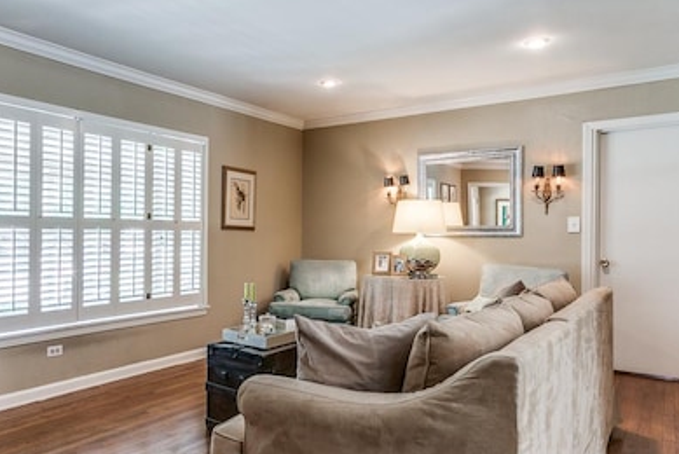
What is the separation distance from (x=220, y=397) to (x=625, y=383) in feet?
10.9

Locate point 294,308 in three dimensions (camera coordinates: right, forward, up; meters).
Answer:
(-0.47, 5.39, -0.81)

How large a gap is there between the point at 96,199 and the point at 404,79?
2.78 m

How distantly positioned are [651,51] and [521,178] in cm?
143

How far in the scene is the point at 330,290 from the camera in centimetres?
584

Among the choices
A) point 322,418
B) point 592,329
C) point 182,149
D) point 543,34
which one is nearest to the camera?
point 322,418

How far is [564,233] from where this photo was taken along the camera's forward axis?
5.08 meters

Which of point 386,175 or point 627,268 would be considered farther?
point 386,175

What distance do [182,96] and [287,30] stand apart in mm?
1638

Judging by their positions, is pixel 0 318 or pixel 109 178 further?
pixel 109 178

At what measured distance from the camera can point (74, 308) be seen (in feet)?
12.7

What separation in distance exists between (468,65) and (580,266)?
6.58 ft

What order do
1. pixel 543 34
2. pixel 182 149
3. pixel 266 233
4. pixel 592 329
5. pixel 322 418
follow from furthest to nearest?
pixel 266 233 > pixel 182 149 > pixel 543 34 > pixel 592 329 > pixel 322 418

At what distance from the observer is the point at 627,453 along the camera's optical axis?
3189 millimetres

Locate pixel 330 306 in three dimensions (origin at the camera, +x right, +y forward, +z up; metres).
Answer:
(-0.11, 5.35, -0.78)

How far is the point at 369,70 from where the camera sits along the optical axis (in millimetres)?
4552

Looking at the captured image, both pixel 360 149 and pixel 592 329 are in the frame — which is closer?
pixel 592 329

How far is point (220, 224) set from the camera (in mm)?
5260

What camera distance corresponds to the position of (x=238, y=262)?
18.0 ft

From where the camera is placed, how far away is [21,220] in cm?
354

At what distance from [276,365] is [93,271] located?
1.84m

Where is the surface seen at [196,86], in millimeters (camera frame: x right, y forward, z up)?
(-1318, 4843, 1285)

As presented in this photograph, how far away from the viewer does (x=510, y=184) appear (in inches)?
210
